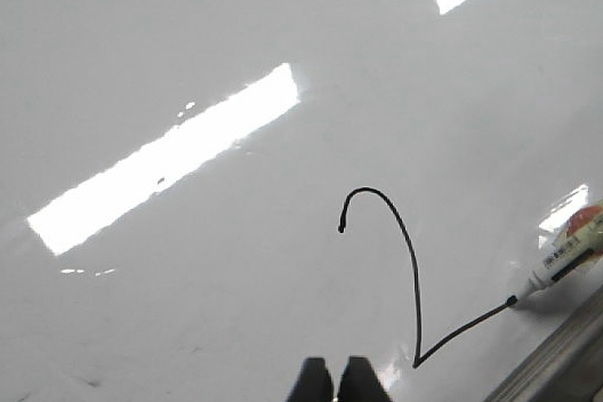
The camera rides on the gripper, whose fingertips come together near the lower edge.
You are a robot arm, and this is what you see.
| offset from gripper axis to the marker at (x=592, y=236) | 143 mm to the right, then 36 mm down |
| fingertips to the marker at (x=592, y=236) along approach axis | 190 mm |
